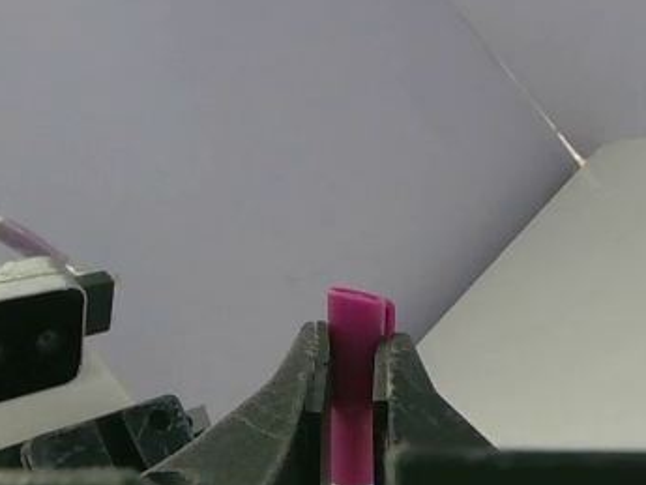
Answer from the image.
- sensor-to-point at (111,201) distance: 79.4 cm
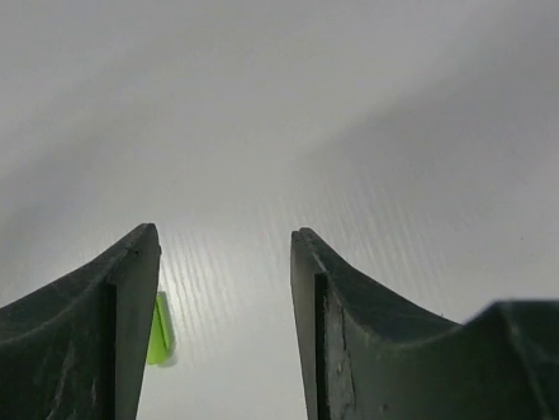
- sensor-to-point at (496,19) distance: 26.5 cm
